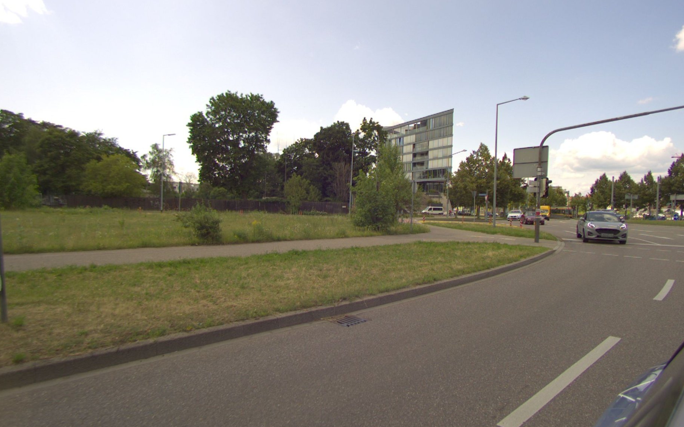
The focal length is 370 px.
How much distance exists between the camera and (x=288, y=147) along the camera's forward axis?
254ft

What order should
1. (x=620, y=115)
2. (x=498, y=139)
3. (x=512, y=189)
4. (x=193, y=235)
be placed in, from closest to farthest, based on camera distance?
(x=193, y=235), (x=620, y=115), (x=498, y=139), (x=512, y=189)

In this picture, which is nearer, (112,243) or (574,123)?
(112,243)

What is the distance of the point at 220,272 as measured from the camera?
7.74 m

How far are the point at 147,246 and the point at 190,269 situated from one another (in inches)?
161

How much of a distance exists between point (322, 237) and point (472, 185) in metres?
50.7

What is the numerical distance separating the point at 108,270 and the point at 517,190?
240ft

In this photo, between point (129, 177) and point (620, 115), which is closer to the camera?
point (620, 115)

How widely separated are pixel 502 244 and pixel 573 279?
21.7ft

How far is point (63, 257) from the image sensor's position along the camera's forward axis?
8.74 m

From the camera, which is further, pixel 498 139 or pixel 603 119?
pixel 498 139

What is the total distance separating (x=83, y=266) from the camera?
7.42 metres

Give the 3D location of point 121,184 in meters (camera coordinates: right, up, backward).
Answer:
(-33.39, 4.14, -55.08)

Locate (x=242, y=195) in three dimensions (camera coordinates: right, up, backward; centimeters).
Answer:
(-1790, 312, -6601)

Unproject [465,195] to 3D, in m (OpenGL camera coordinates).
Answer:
(20.29, 2.84, -61.49)

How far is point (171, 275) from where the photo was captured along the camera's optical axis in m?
7.23

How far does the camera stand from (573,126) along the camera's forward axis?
57.4ft

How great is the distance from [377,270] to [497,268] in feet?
10.5

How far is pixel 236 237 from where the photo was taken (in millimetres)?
12922

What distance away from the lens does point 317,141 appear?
62.0 meters

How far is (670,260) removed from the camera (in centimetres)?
1211

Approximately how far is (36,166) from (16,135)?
10.1 metres

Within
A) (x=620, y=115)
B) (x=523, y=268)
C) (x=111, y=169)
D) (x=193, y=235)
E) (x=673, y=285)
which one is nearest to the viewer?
(x=673, y=285)
